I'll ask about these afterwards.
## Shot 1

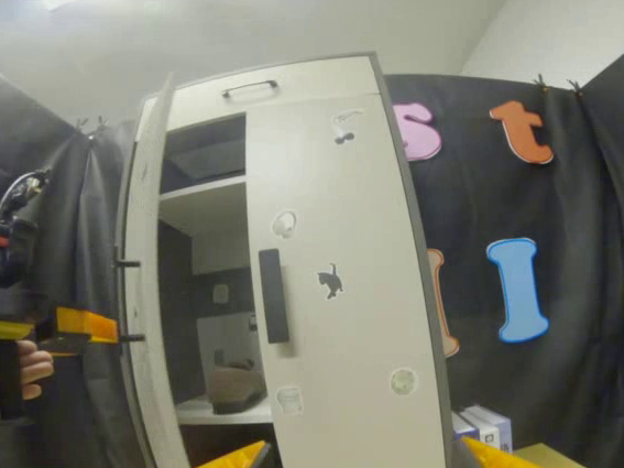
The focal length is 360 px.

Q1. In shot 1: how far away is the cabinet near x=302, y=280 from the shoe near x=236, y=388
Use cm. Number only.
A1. 26.1

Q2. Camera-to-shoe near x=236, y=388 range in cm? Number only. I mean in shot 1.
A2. 55.2

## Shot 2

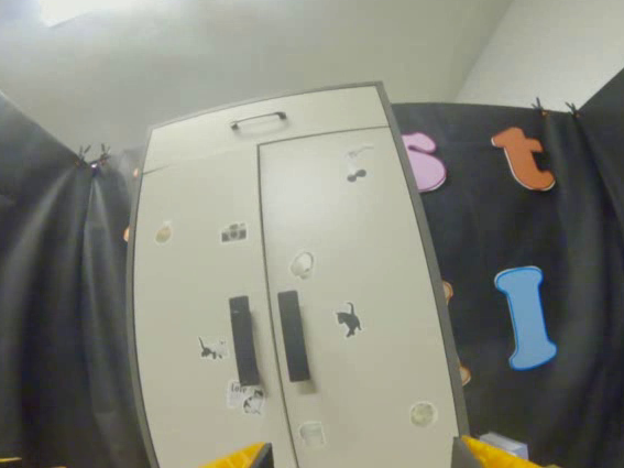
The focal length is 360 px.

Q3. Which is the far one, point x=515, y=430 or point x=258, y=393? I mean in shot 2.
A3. point x=515, y=430

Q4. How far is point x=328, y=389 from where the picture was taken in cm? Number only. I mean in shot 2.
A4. 47.0

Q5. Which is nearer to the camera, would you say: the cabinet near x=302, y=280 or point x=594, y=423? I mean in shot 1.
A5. cabinet near x=302, y=280

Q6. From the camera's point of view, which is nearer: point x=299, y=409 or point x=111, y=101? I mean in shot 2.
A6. point x=299, y=409

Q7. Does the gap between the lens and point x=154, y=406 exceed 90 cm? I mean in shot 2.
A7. No.

